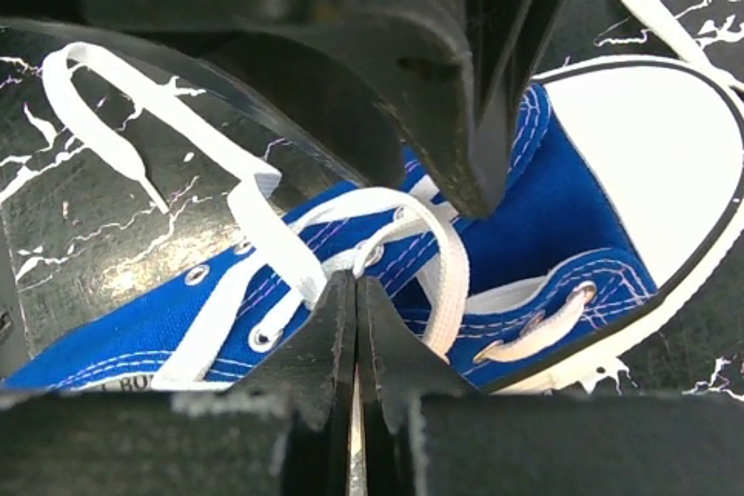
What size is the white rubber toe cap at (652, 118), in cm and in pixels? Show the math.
True size ≈ 5.6 cm
Opposite edges: (618, 60), (717, 226)
Apparent size = √((717 - 618)² + (226 - 60)²) = 193 px
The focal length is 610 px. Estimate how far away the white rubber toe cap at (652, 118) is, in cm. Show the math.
Distance = focal length · true size / apparent size = 610 · 5.6 / 193 = 17.7 cm
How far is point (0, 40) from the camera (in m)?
0.26
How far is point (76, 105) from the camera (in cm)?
24.5
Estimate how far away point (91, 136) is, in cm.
24.3
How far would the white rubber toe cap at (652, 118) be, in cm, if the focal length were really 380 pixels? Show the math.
Distance = focal length · true size / apparent size = 380 · 5.6 / 193 = 11.0 cm
